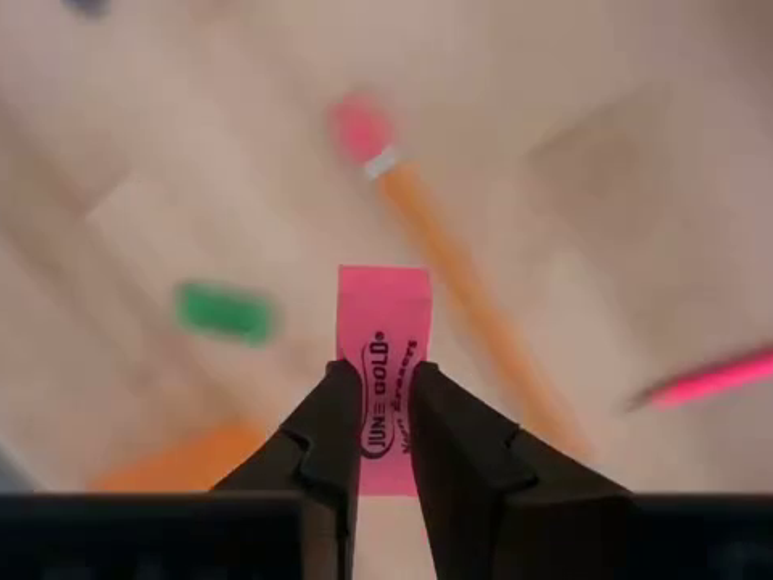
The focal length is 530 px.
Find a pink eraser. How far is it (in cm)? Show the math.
Location: (384, 324)
Opposite edges: (384, 266), (384, 495)
Span in the image = 495 - 266 = 229 px
Physical span ≈ 4.6 cm
Distance from the camera = focal length × physical span / span in the image = 530 × 4.6 / 229 = 10.6 cm
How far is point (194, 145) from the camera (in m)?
0.212
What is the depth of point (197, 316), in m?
0.248
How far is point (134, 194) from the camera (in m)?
0.229
